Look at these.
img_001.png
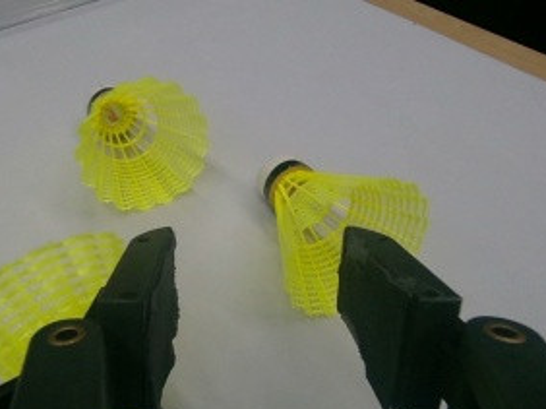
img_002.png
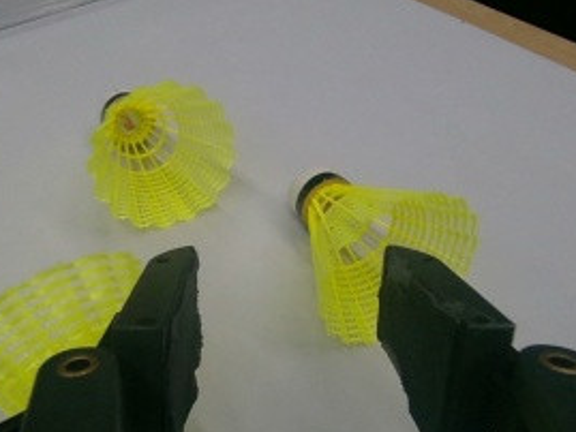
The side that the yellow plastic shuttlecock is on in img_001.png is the left.
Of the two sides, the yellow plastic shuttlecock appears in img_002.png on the left.
